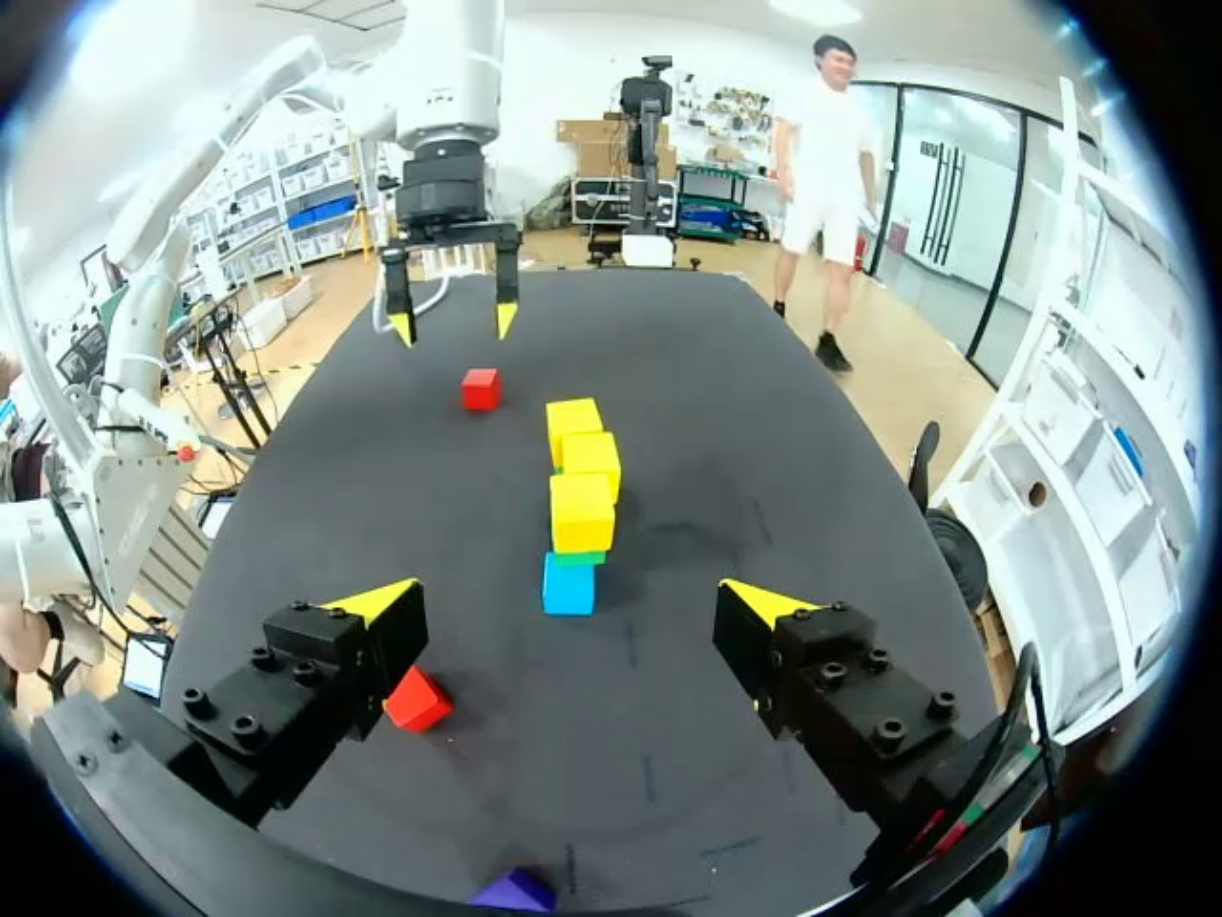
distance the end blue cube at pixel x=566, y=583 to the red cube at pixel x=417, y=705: 0.114 m
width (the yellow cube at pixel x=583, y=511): 0.029 m
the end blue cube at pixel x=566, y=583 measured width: 0.030 m
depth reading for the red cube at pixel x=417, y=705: 0.167 m
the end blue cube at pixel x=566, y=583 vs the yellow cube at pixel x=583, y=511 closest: the yellow cube
